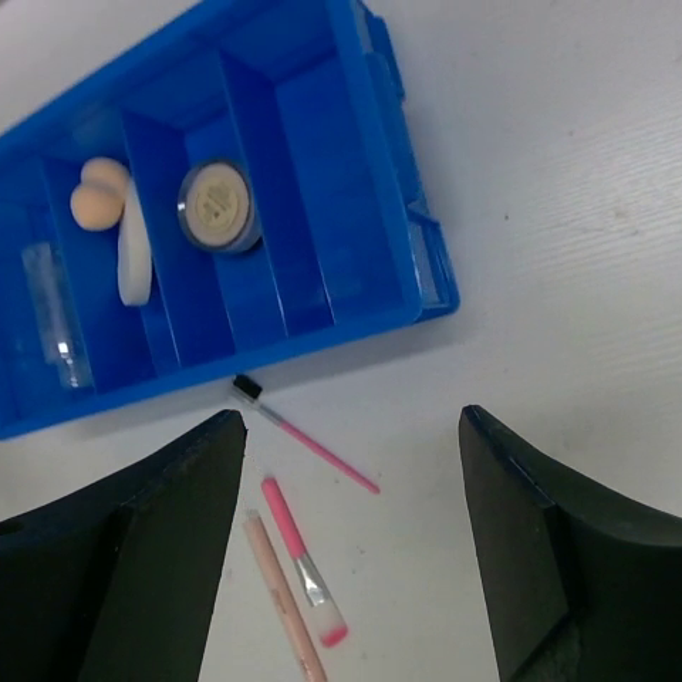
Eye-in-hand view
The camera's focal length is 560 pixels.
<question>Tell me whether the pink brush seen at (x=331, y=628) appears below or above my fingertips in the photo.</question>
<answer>below</answer>
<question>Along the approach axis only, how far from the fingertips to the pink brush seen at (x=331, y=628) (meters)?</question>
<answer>0.018 m</answer>
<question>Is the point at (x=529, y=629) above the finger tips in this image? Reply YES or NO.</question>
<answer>NO</answer>
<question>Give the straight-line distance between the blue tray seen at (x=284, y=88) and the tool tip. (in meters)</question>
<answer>0.295 m</answer>
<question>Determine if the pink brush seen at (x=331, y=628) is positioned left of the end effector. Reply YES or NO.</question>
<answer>YES</answer>
